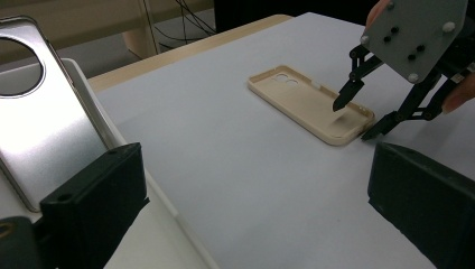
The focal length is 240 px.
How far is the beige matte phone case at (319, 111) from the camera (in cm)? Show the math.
Real size ≈ 17.3 cm
Endpoints: (254, 76), (361, 133)
Size in pixels = sqrt((361 - 254)^2 + (133 - 76)^2) = 121 px
Depth = focal length * real size / size in pixels = 240 * 17.3 / 121 = 34.3 cm
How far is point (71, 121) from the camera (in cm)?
23.2
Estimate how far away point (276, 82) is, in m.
0.375
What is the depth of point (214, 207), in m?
0.220
